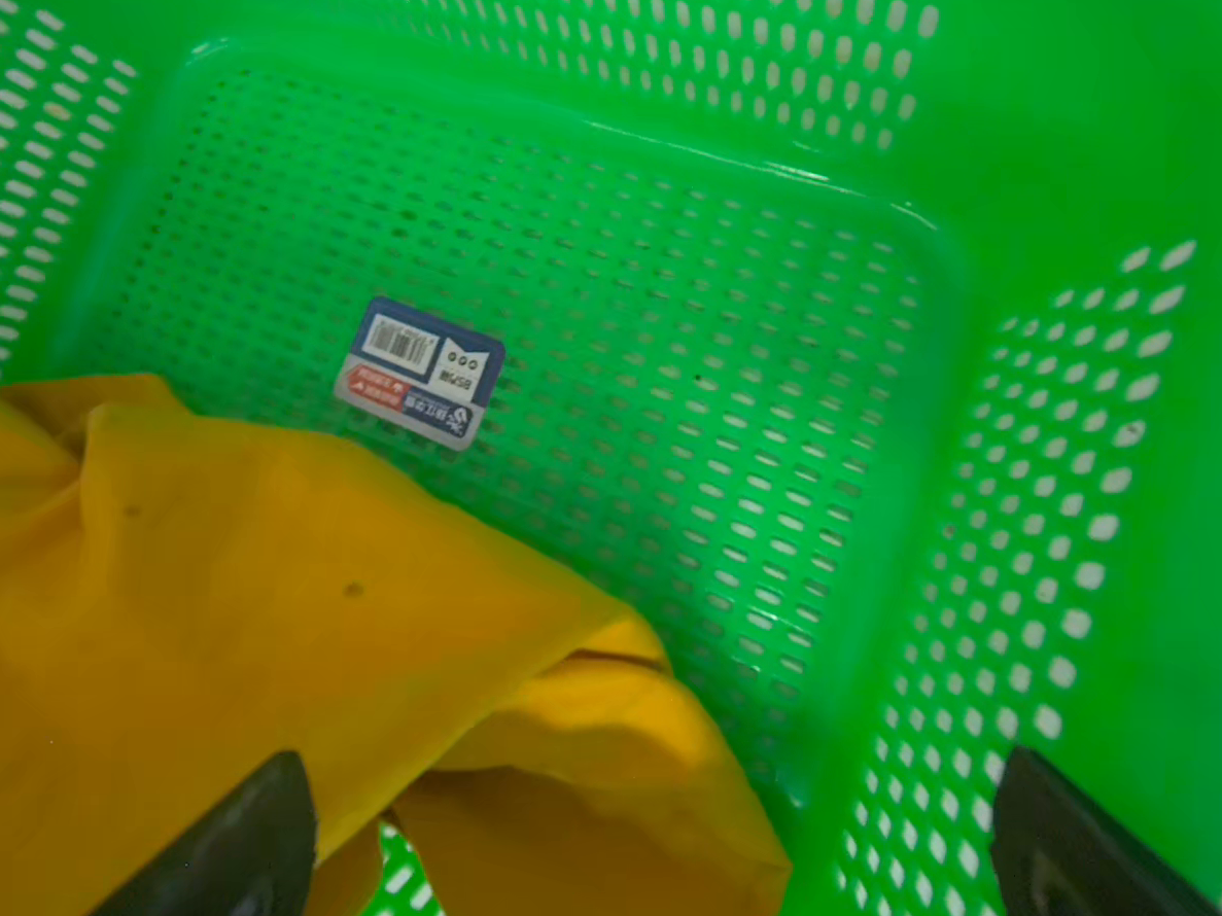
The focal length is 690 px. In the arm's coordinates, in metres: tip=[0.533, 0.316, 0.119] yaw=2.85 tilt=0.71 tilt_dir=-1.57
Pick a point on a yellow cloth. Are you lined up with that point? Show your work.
Yellow cloth: at (29, 603)
Spot straight below the gripper: (733, 664)
Gap right in the image ≈ -0.163 m
Gap up in the image ≈ 0.019 m
Image right, in the arm's axes = (cos(yaw), sin(yaw)) = (cos(2.85), sin(2.85)) = (-0.958, 0.287)
Image up, in the arm's axes = (-sin(yaw), cos(yaw)) = (-0.287, -0.958)
Move = gap right · image right + gap up · image up = -0.163 · (-0.958, 0.287) + 0.019 · (-0.287, -0.958) = (0.151, -0.065) m
New position = tip + move = (0.533, 0.316) + (0.151, -0.065) = (0.684, 0.251) m
Length of the move = √(0.151² + (-0.065)²) = 0.164 m
Lined up (within 0.02 m)? 0.164 ≥ 0.02, so no
